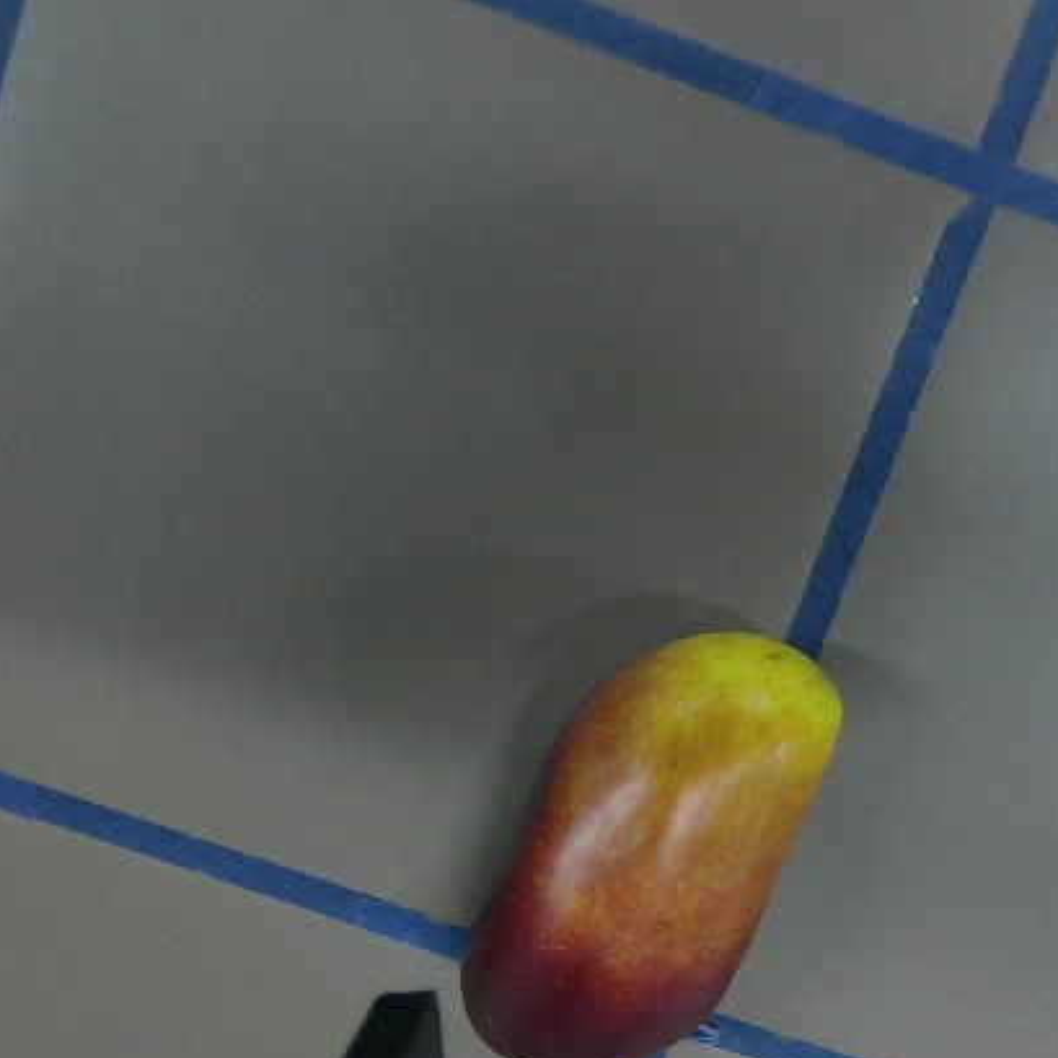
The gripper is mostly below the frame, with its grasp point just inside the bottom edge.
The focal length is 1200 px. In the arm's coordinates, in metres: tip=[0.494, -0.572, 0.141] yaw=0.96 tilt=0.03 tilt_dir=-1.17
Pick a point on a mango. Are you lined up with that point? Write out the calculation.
Mango: at (684, 772)
Spot straight below the gripper: (771, 768)
Gap right in the picture ≈ -0.019 m
Gap up in the picture ≈ 0.000 m
Picture right, in the arm's axes = (cos(yaw), sin(yaw)) = (cos(0.96), sin(0.96)) = (0.574, 0.819)
Picture up, in the arm's axes = (-sin(yaw), cos(yaw)) = (-0.819, 0.574)
Move = gap right × picture right + gap up × picture up = -0.019 × (0.574, 0.819) + 0.000 × (-0.819, 0.574) = (-0.011, -0.016) m
New position = tip + move = (0.494, -0.572) + (-0.011, -0.016) = (0.483, -0.588) m
Distance to move = √((-0.011)² + (-0.016)²) = 0.019 m
Lined up (within 0.02 m)? 0.019 < 0.02, so yes
